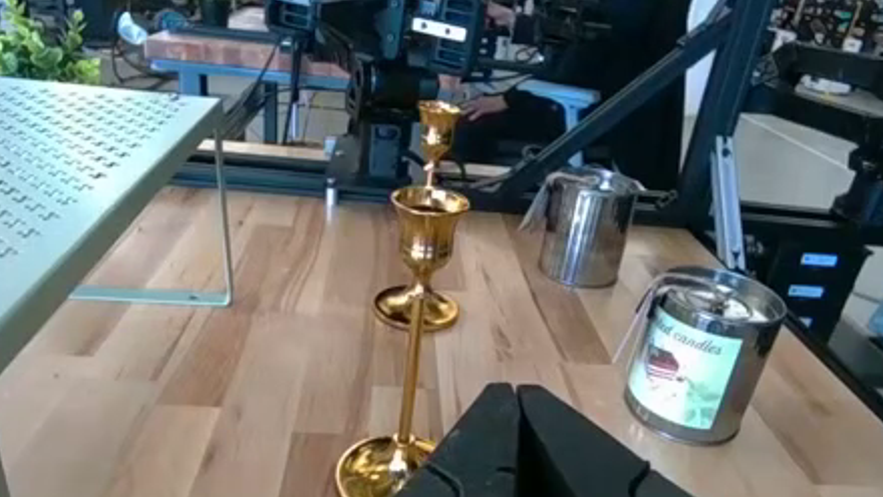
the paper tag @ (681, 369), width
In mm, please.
55mm or so.
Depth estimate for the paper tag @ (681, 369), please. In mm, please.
That's 395mm.
